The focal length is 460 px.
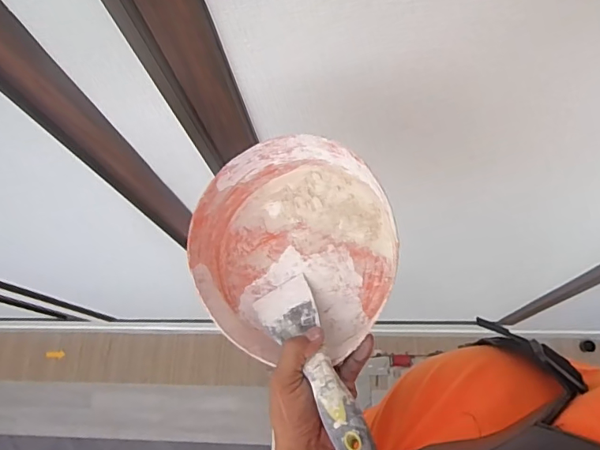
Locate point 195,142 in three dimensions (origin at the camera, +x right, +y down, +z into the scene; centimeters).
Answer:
(-15.6, -12.3, 69.4)

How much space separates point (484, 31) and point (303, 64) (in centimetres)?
19.6

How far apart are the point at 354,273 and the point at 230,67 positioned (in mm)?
274

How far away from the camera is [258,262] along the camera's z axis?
0.50 metres

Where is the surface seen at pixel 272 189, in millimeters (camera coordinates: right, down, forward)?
(-30, -38, 507)

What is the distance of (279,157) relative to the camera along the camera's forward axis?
1.566 feet

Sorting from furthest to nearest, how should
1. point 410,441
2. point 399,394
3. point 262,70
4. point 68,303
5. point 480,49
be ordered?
point 68,303
point 262,70
point 480,49
point 399,394
point 410,441

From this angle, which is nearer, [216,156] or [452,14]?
[452,14]

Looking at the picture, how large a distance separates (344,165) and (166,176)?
43.2cm

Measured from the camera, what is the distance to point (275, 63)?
0.54 metres

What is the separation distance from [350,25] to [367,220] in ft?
0.67

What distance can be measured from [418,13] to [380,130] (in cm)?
21.9

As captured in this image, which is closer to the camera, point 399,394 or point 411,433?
point 411,433

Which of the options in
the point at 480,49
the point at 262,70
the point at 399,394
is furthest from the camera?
the point at 262,70

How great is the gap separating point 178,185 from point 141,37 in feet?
1.19

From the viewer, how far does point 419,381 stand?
0.43 meters

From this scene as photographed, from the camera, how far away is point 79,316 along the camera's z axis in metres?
2.24

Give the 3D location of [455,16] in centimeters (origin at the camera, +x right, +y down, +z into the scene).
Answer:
(15.2, -20.4, 45.6)

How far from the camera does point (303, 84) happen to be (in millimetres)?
576

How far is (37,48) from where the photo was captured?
51.3cm

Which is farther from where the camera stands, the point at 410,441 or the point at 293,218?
the point at 293,218

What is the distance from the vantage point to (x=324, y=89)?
0.59m

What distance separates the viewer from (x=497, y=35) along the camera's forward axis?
1.572 ft
